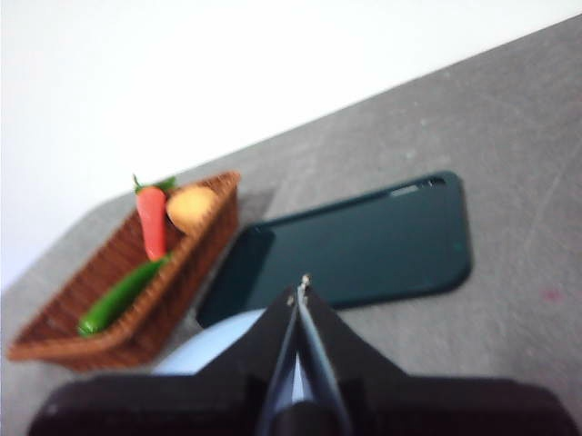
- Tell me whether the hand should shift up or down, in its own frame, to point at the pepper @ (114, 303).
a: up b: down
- b
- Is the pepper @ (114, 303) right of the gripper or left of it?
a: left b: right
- a
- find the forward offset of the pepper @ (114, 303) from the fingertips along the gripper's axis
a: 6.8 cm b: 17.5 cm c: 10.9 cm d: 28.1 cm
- d
